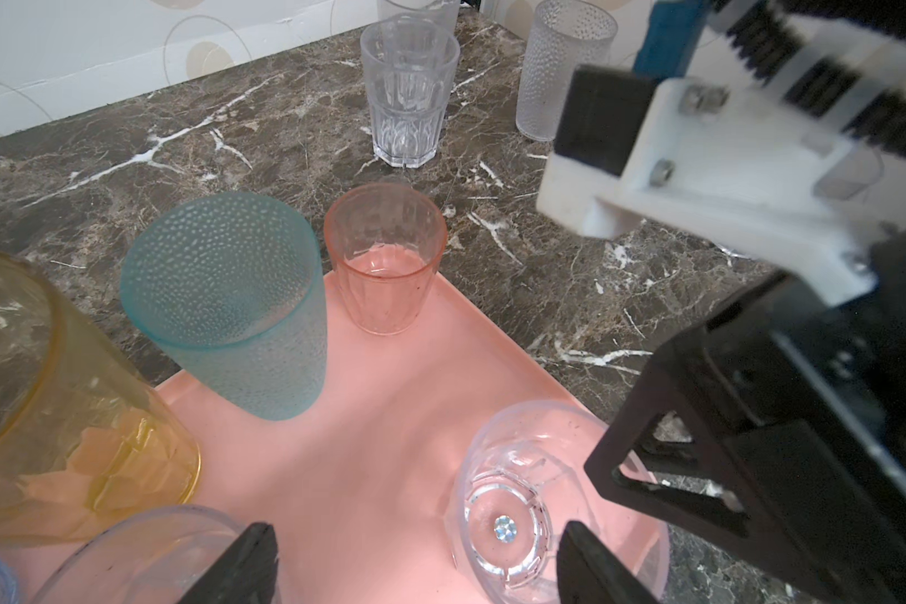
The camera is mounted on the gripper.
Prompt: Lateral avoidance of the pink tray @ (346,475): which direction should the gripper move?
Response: right

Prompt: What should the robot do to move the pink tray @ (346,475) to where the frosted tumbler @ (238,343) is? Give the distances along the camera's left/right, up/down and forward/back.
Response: left 2.4 cm, up 7.8 cm, back 9.0 cm

